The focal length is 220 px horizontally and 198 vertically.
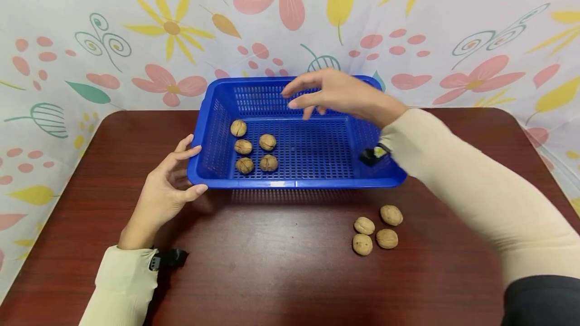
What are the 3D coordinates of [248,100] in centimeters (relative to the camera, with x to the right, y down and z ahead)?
(-7.5, -15.7, 48.8)

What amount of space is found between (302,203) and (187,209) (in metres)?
0.229

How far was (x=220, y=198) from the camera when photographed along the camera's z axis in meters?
0.432

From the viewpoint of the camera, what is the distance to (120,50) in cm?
37.5

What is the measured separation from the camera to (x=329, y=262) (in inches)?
14.44

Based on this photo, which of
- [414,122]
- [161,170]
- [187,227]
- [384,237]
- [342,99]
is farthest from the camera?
[187,227]

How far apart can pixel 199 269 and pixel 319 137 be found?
37.3 cm

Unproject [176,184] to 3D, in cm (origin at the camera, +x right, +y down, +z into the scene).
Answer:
(-18.6, 4.1, 37.9)

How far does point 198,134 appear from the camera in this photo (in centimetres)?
38.4

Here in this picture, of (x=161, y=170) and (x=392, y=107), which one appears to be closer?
(x=392, y=107)

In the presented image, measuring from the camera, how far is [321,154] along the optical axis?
18.24 inches

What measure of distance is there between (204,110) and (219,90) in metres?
0.071

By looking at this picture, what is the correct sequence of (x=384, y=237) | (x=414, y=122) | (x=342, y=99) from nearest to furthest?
(x=414, y=122), (x=342, y=99), (x=384, y=237)

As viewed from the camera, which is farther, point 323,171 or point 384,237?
point 323,171

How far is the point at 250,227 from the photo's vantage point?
0.402 metres

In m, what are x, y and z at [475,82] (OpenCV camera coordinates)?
(0.394, -0.182, 0.438)

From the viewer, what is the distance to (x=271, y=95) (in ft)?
1.590

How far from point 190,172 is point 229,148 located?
5.62 inches

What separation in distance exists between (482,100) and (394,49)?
0.962 ft

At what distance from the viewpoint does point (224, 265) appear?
14.60 inches

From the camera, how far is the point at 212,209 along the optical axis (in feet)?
1.380

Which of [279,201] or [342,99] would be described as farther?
[279,201]

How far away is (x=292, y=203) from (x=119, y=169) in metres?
0.397
